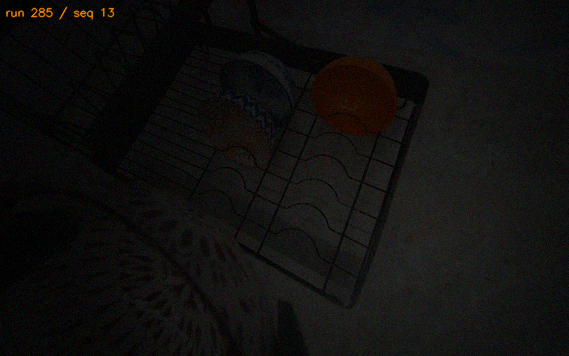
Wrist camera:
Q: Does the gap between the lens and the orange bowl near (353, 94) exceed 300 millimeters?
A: yes
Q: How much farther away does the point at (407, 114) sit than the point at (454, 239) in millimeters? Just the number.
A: 58
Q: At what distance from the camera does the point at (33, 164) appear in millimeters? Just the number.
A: 468
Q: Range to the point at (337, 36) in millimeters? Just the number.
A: 474
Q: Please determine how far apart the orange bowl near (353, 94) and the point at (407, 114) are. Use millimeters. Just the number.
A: 98
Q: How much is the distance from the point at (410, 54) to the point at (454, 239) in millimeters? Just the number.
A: 278
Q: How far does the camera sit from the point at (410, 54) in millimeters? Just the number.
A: 436
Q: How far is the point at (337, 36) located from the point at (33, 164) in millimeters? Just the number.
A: 621
